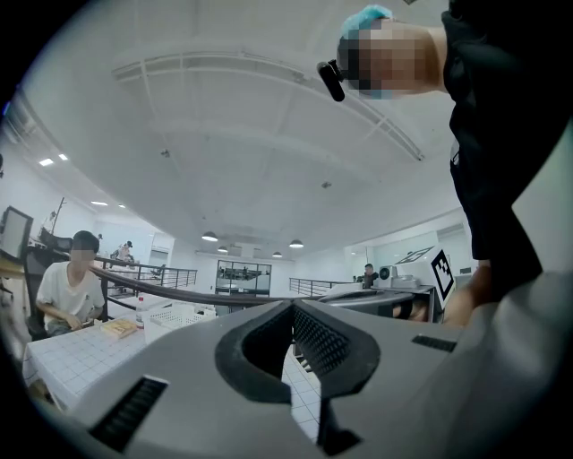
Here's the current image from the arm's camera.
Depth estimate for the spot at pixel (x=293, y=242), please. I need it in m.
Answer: 4.85
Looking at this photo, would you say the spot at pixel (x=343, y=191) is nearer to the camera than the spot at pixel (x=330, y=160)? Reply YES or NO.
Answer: NO
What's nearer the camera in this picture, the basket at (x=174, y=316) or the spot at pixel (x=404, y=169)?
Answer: basket at (x=174, y=316)
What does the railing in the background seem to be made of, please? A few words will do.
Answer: Dark painted metal
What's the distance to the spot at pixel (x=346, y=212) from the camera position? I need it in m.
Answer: 4.05
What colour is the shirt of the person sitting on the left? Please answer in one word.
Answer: White
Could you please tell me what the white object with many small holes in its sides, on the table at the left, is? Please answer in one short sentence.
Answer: It is a plastic basket.
